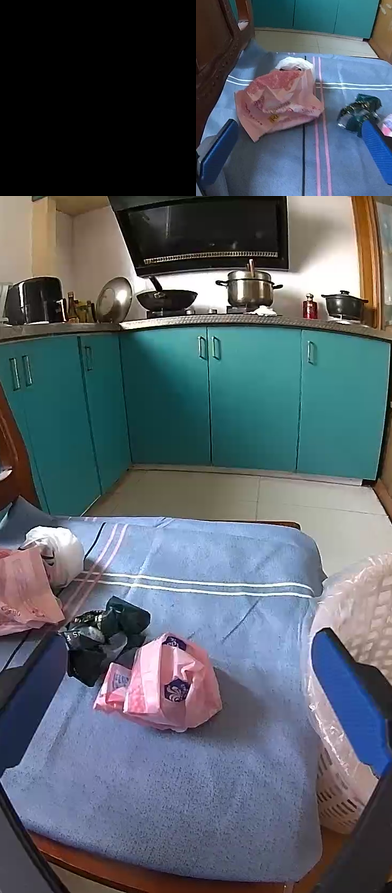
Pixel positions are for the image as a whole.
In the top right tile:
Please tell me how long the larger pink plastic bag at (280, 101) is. About 4.9in
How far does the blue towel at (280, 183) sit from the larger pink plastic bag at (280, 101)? About 4.5in
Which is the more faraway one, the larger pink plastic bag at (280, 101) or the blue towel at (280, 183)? The larger pink plastic bag
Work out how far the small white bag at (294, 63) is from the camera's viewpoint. About 11.4in
